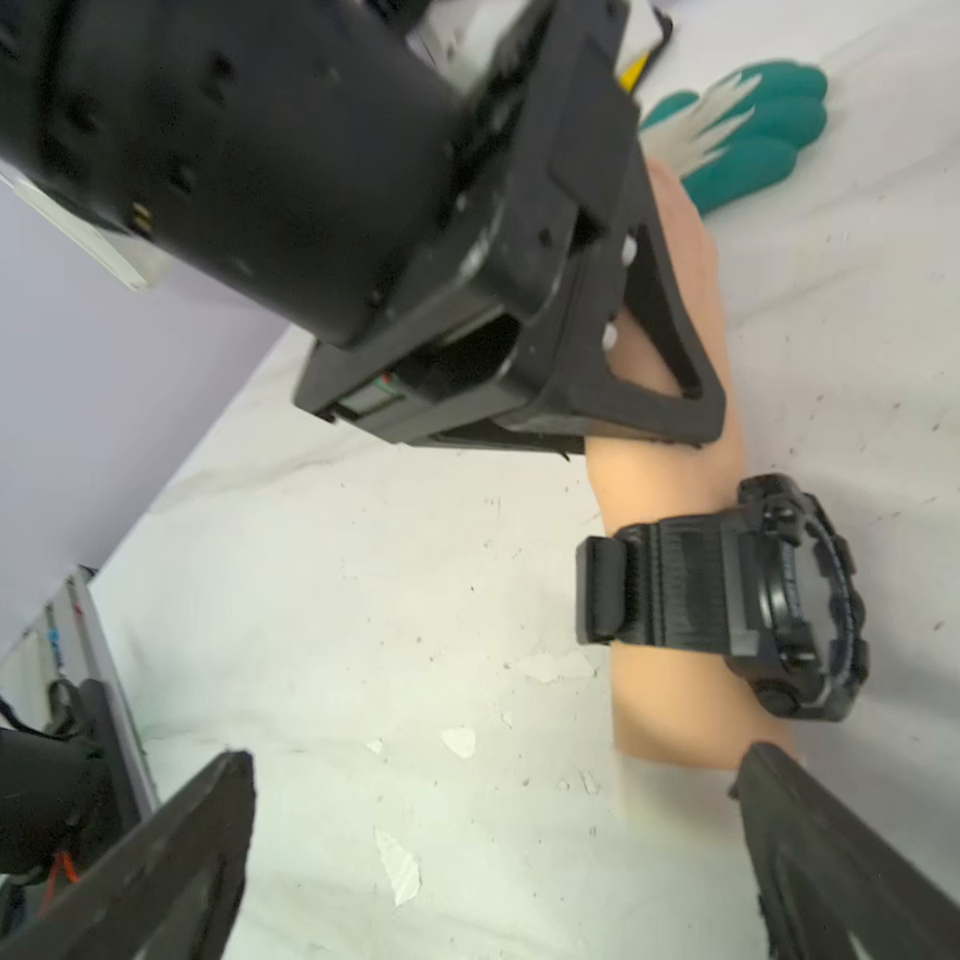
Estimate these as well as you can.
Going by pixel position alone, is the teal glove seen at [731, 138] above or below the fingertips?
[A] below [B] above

[B]

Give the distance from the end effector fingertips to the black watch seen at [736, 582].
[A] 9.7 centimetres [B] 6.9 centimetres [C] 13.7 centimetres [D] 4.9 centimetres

[B]

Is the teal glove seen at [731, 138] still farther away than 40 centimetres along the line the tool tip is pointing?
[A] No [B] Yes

[A]

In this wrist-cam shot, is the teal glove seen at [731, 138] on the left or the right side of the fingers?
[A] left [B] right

[B]

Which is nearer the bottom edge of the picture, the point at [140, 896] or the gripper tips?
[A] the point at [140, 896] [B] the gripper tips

[A]

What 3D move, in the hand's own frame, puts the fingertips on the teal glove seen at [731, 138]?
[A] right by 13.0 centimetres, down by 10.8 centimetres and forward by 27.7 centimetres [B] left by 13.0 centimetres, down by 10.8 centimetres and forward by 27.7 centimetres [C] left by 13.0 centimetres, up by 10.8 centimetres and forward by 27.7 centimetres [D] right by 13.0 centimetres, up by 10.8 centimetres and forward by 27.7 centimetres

[D]

